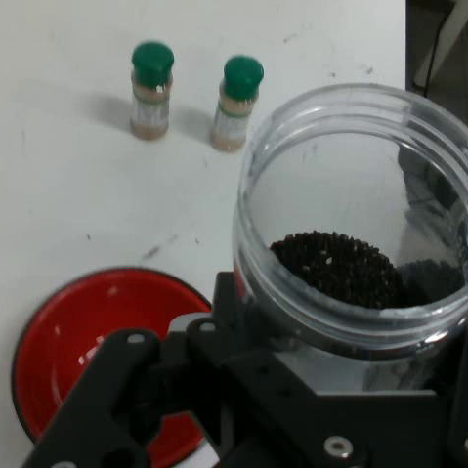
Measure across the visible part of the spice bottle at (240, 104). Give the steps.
True span ≈ 3.2 cm
Edges: (219, 99), (252, 108)
Span in pixels = √((252 - 219)² + (108 - 99)²) = 34 px
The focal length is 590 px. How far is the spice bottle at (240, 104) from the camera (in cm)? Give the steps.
Distance from the camera = focal length · true span / span in pixels = 590 · 3.2 / 34 = 55.5 cm
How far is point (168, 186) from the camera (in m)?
0.57
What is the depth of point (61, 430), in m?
0.11
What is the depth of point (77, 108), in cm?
59.9
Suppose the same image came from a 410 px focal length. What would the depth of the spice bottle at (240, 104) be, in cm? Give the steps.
Distance from the camera = focal length · true span / span in pixels = 410 · 3.2 / 34 = 38.6 cm
